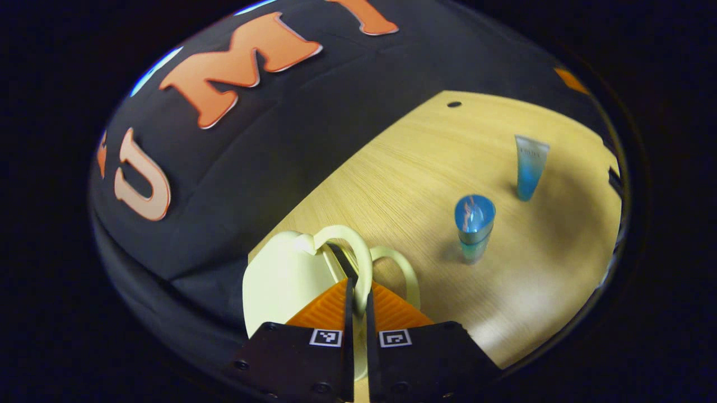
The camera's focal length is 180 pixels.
Tell me the distance from the viewpoint to the point at (x=447, y=137). -> 14.6 inches
What depth would a depth sensor at the camera report for the point at (x=304, y=141)? -> 16.5 inches
What is the distance between the camera and the point at (x=348, y=310)? -> 3.7 inches
Check: the point at (x=307, y=319) nearer than 1 inch to camera? Yes or no? -> No
What is the Euclidean distance between the point at (x=307, y=319) and the point at (x=446, y=101)? -> 27.9 inches
Give the depth of the point at (x=326, y=138) relative to the camera. -> 17.6 inches
How do the point at (x=411, y=160) and the point at (x=446, y=101) compare, which is closer to the camera? -> The point at (x=411, y=160)
